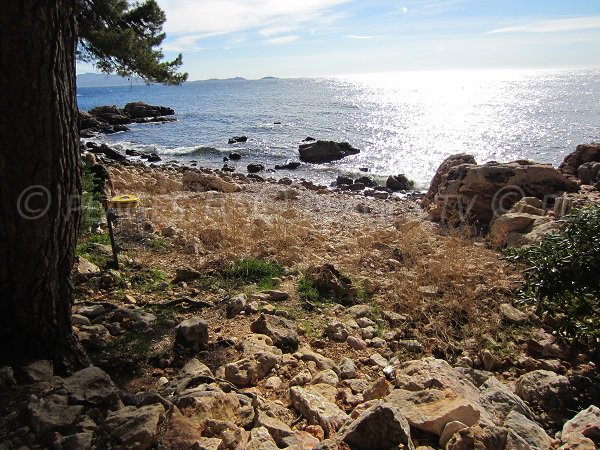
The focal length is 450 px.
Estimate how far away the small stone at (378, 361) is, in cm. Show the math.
Endpoints: (371, 354), (386, 366)
Physical size: about 19.1 cm
Size in pixels = sqrt((386 - 371)^2 + (366 - 354)^2) = 19 px
Distance from the camera = focal length * physical size / size in pixels = 450 * 19.1 / 19 = 452.4 cm
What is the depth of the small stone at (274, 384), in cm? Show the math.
Endpoints: (264, 383), (282, 383)
Physical size: about 14.1 cm
Size in pixels = 282 - 264 = 18 px
Distance from the camera = focal length * physical size / size in pixels = 450 * 14.1 / 18 = 352.5 cm
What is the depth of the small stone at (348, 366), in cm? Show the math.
Endpoints: (345, 357), (345, 379)
Physical size: about 20.1 cm
Size in pixels = 379 - 357 = 22 px
Distance from the camera = focal length * physical size / size in pixels = 450 * 20.1 / 22 = 411.1 cm
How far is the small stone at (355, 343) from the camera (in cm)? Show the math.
Endpoints: (346, 340), (366, 346)
Physical size: about 22.3 cm
Size in pixels = sqrt((366 - 346)^2 + (346 - 340)^2) = 21 px
Distance from the camera = focal length * physical size / size in pixels = 450 * 22.3 / 21 = 477.9 cm
